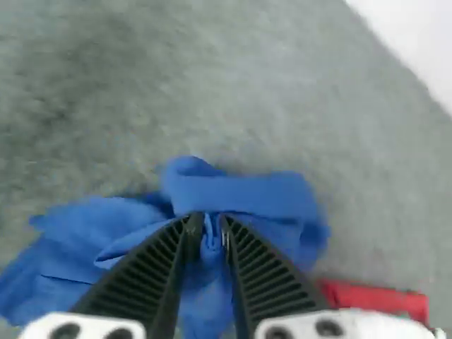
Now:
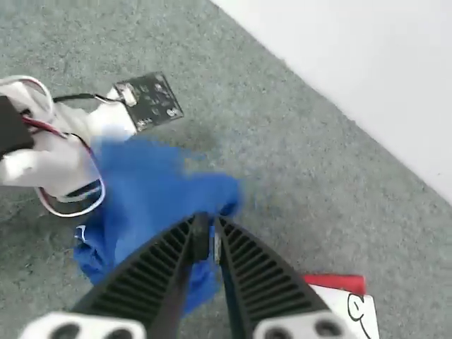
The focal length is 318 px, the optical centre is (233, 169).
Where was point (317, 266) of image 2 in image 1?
[373, 277]
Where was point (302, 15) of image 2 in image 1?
out of view
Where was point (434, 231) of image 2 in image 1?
out of view
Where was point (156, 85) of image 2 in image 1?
moved
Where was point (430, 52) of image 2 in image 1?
out of view
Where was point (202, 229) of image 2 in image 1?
on the gripper
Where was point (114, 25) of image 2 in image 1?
out of view
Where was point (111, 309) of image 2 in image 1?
on the gripper
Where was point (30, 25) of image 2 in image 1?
out of view
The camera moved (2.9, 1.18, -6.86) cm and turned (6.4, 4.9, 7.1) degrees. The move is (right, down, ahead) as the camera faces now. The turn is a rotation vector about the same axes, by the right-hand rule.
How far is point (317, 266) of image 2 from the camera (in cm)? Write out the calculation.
Same point in image 1: (373, 277)
Lens distortion: small
Without the rotation = (373, 277) rotated by (-6.4, -4.9, -7.1) degrees = (361, 297)
Shift in x = 361 − 317 = 44 px
Pixels from centre = 361 − 233 = 128 px
Depth = (focal length × move right − pixels from centre × move ahead) / shift = (318 × 2.9 − 128 × (-6.86)) / 44 = (922.2 − (-878.08)) / 44 = 1800.28 / 44 = 40.9 cm
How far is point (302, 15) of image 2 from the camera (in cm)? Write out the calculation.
Same point in image 1: out of view, so can't triangulate
Depth by eye ≈ 41.6 cm
